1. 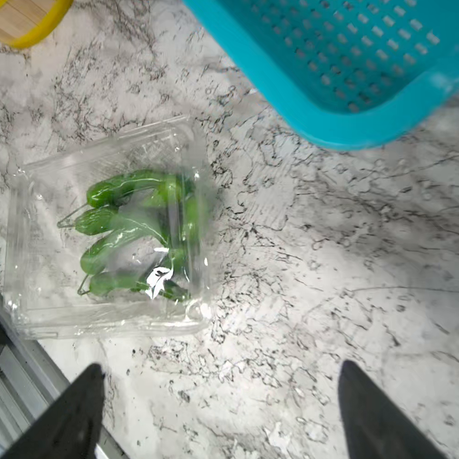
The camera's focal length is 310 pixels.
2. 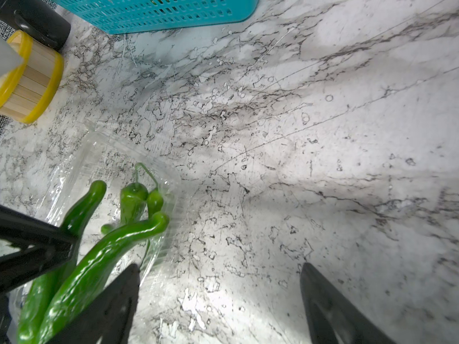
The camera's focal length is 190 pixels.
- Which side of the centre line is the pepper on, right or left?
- Left.
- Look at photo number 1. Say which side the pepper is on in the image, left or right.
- Left.
